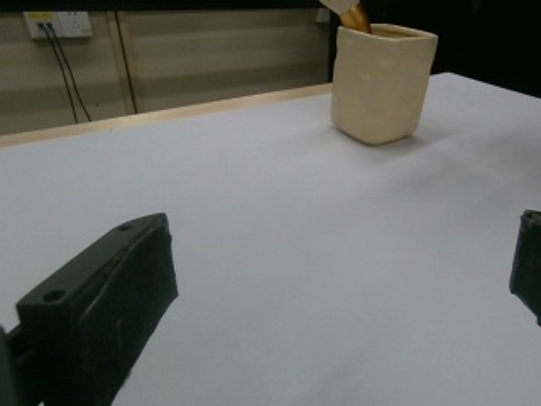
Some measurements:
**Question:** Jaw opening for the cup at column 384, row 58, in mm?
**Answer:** 98 mm

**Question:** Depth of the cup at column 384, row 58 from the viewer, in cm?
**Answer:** 34.0 cm

